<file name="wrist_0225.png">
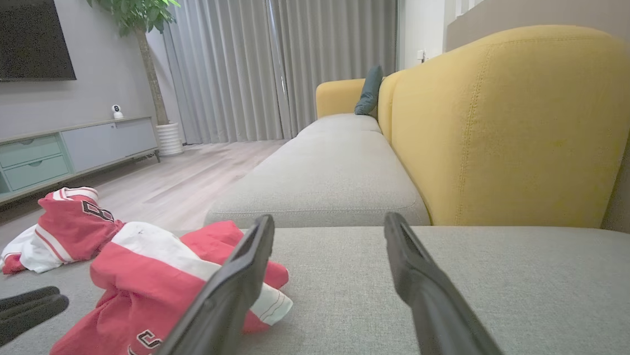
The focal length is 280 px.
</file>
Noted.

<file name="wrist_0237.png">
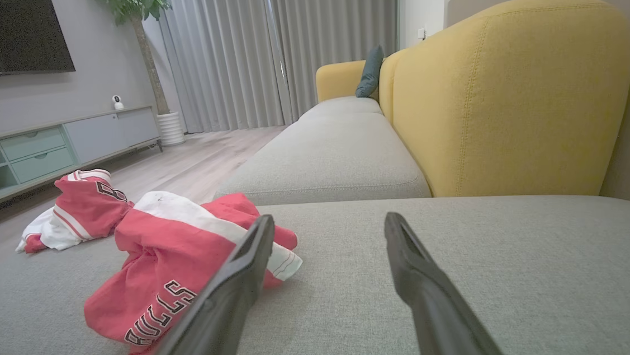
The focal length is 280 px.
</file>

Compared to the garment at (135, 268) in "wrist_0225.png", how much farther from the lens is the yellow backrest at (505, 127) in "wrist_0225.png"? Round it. From the camera, the yellow backrest at (505, 127) in "wrist_0225.png" is more distant than the garment at (135, 268) in "wrist_0225.png" by 26 cm.
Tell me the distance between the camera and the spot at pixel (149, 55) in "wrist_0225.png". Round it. The distance between the lens and the spot at pixel (149, 55) in "wrist_0225.png" is 324 cm.
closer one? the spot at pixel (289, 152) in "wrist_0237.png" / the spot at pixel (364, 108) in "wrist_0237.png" When the spot at pixel (289, 152) in "wrist_0237.png" and the spot at pixel (364, 108) in "wrist_0237.png" are compared by distance to the camera, the closer is the spot at pixel (289, 152) in "wrist_0237.png".
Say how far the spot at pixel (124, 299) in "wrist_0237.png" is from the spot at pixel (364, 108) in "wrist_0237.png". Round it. The distance of the spot at pixel (124, 299) in "wrist_0237.png" from the spot at pixel (364, 108) in "wrist_0237.png" is about 174 cm.
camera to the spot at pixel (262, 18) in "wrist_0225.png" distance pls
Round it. Along the camera's viewing axis, the spot at pixel (262, 18) in "wrist_0225.png" is 360 cm out.
